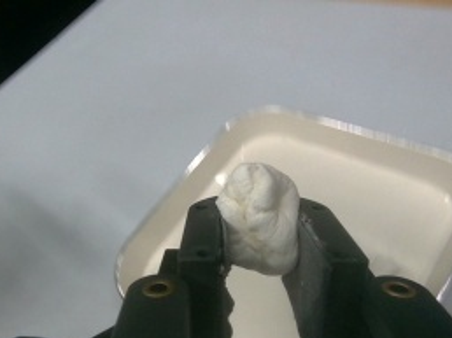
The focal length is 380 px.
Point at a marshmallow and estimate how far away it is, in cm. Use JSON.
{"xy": [258, 197], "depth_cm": 9.9}
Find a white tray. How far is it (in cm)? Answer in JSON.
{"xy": [400, 190], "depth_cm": 20.3}
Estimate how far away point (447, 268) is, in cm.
15.9
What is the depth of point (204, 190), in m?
0.245
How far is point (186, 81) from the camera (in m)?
0.322
